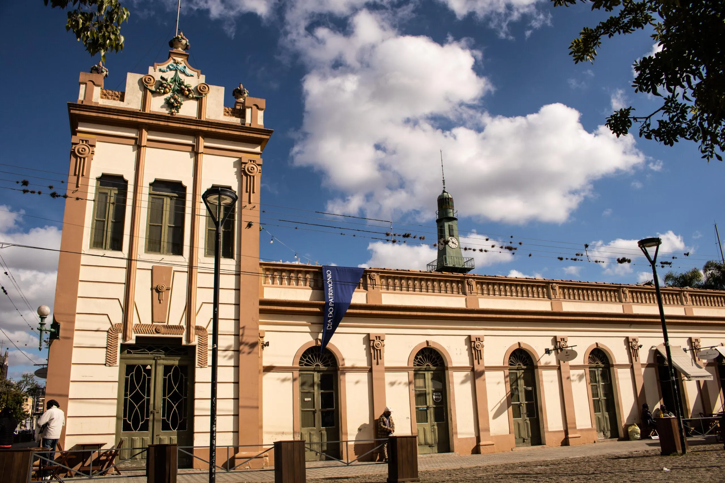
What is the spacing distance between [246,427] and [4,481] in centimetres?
611

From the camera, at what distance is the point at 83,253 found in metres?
14.4

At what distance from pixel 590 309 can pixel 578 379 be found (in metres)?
2.93

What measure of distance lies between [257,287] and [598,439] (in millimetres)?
13546

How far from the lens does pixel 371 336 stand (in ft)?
57.3

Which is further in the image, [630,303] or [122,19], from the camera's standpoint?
[630,303]

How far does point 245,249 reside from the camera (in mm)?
15805

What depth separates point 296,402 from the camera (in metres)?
15.9

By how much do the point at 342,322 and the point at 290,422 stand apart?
131 inches

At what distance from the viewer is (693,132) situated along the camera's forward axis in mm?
7281

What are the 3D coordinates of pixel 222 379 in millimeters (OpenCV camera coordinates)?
(-3635, 3565, 14602)

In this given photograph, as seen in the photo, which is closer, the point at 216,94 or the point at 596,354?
the point at 216,94

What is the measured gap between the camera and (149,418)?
45.6 feet

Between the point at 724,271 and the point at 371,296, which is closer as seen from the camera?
the point at 371,296

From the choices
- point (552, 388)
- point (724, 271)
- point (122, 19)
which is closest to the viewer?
point (122, 19)

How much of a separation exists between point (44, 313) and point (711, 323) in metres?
25.2

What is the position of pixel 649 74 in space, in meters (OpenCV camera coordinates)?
(3.55, -2.06, 6.96)

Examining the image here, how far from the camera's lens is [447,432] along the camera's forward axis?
701 inches

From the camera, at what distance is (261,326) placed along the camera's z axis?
640 inches

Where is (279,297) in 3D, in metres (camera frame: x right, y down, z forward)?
(-2.47, 1.65, 16.67)

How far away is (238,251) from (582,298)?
1358 centimetres

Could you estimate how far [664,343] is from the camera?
802 inches

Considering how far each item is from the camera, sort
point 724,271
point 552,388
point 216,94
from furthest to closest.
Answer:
point 724,271 → point 552,388 → point 216,94
